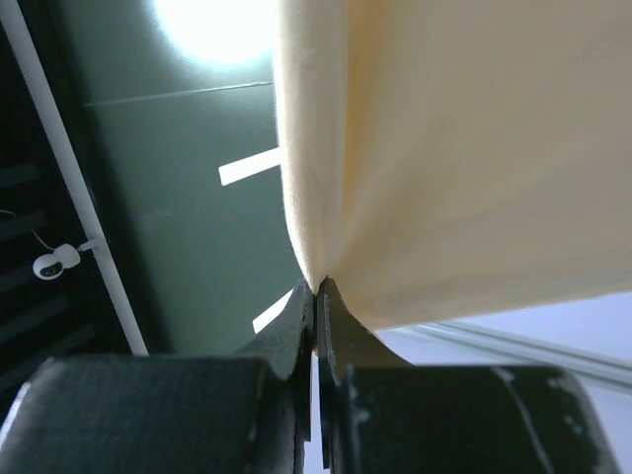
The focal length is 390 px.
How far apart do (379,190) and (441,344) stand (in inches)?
20.83

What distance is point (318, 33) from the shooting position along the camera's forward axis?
0.316 feet

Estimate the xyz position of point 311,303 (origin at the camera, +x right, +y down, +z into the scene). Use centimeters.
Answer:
(-0.3, 2.0, 11.7)

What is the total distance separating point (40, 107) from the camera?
4.047 feet

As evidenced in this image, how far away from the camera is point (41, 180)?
132.0 centimetres

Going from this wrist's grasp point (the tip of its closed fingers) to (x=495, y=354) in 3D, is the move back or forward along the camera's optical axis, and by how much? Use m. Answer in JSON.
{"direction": "forward", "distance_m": 0.401}

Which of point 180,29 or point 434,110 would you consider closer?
point 434,110

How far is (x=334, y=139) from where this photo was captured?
0.11 metres

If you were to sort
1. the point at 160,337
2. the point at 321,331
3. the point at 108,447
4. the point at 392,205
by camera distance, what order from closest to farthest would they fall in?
1. the point at 108,447
2. the point at 321,331
3. the point at 392,205
4. the point at 160,337

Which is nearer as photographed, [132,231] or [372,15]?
[372,15]

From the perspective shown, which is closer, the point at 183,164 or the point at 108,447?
the point at 108,447

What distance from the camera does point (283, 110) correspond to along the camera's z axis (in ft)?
0.34

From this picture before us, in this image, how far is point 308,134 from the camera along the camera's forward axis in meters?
0.10

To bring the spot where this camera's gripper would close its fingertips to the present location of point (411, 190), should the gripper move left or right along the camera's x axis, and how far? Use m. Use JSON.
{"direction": "right", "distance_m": 0.029}

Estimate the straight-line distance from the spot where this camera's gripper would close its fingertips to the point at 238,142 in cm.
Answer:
84.1

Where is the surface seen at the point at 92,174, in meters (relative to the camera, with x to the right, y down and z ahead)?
(-0.763, -0.214, 1.274)

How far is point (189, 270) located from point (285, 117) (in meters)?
1.20

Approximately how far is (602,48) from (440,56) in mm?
48

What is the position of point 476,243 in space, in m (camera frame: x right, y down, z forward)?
(0.048, 0.001, 0.121)

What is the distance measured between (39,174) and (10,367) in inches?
25.88

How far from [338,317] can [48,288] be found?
1.60 m

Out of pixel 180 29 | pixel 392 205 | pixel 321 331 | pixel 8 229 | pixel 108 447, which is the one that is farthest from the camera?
pixel 8 229

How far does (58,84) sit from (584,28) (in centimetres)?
144.3

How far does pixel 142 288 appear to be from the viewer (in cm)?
140.5

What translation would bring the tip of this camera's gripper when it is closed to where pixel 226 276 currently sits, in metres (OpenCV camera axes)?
(-0.281, 0.092, 1.000)

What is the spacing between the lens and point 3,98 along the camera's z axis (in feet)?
4.06

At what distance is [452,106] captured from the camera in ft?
0.37
